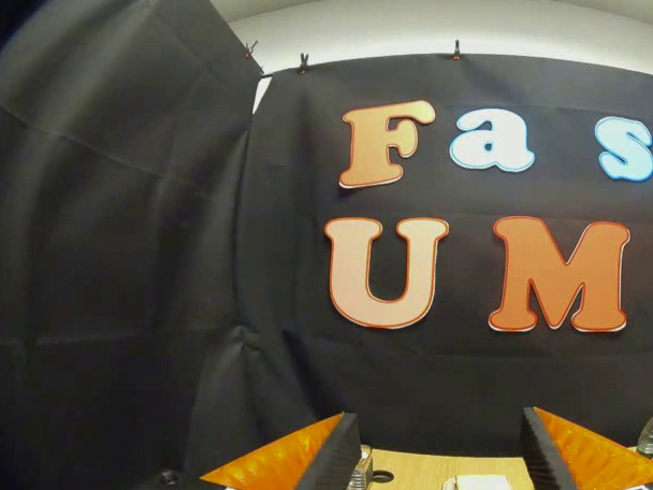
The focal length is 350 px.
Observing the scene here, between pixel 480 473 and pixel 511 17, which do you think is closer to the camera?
pixel 480 473

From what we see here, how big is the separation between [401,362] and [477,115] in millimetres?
785

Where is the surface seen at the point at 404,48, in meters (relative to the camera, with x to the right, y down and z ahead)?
(0.224, -0.838, 1.075)

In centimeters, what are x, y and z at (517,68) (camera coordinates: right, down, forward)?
(52.9, -64.1, 80.9)

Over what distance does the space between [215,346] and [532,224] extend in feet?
2.899

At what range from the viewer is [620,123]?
64.4cm

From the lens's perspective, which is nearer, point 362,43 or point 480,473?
point 480,473

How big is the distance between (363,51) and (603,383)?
147.7 centimetres

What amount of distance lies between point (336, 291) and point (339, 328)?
0.356ft

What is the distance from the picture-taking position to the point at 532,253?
2.300 ft

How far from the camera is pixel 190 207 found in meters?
0.837

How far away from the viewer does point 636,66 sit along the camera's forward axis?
27.60 inches

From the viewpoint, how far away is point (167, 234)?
0.759 m

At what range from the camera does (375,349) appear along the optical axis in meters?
0.831

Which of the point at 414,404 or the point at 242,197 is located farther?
the point at 242,197

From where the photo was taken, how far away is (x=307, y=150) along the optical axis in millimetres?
1016

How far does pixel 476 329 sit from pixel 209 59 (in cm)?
113.4

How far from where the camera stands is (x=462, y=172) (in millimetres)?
809

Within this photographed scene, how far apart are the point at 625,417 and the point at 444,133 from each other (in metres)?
1.004

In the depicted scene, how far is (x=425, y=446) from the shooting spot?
0.751 m

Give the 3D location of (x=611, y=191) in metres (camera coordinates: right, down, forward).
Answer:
(0.700, -0.170, 0.635)
